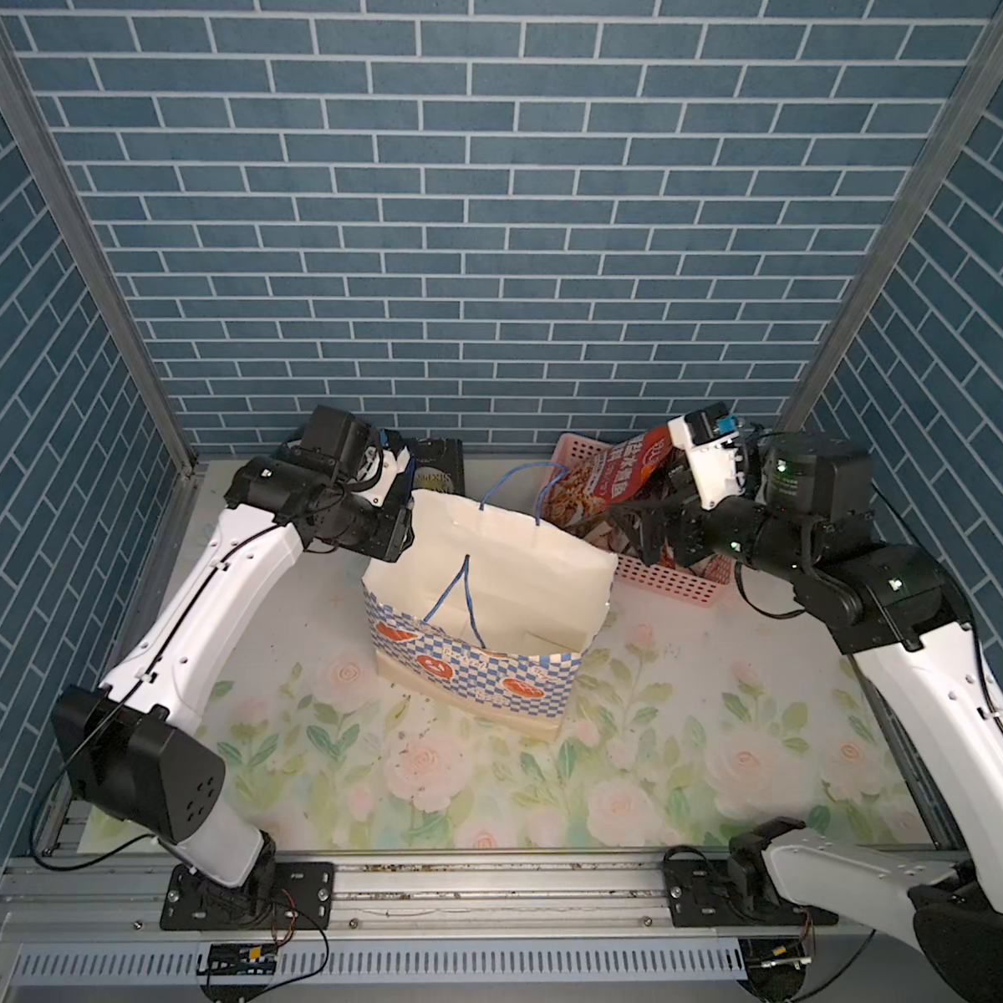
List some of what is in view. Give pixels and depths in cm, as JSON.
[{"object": "aluminium corner frame post", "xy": [94, 245], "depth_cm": 92.0}]
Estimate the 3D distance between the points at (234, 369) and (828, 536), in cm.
98.0
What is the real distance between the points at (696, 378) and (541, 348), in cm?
30.3
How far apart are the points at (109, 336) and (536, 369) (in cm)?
72.6
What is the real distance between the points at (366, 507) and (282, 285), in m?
0.508
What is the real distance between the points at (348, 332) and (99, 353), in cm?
39.6
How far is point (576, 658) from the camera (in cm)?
67.2
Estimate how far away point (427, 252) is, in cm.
94.8
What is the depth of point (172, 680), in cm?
43.8
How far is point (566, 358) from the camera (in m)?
1.102
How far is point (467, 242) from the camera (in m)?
0.943
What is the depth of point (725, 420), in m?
0.546
